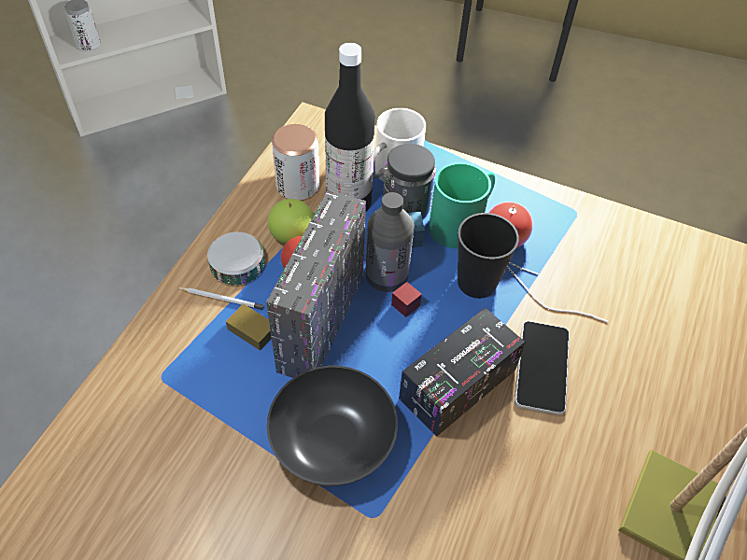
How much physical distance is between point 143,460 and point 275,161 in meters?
0.506

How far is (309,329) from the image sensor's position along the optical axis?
0.924 m

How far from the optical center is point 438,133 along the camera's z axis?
2730 millimetres

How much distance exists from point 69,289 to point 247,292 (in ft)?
4.384

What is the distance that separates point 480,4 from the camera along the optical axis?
3.188 metres

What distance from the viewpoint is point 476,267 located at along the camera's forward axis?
3.491 ft

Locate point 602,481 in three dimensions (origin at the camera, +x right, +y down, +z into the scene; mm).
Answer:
(299, 262, 964)

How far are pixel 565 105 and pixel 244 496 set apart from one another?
2315 mm

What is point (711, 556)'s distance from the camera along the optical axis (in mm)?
676

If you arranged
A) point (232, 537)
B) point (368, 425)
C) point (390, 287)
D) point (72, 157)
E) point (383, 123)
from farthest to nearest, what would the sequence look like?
point (72, 157), point (383, 123), point (390, 287), point (368, 425), point (232, 537)

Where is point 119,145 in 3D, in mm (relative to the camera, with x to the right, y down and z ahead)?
(-903, -481, 2636)

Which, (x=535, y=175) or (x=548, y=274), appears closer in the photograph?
(x=548, y=274)

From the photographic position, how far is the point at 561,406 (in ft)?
3.344

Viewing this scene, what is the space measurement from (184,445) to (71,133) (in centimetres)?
202.6

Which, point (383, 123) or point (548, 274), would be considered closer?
point (548, 274)

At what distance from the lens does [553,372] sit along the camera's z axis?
3.449 feet

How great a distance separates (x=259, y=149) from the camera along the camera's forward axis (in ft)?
8.677

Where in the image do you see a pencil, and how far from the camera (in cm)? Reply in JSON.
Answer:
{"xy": [223, 298], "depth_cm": 111.2}
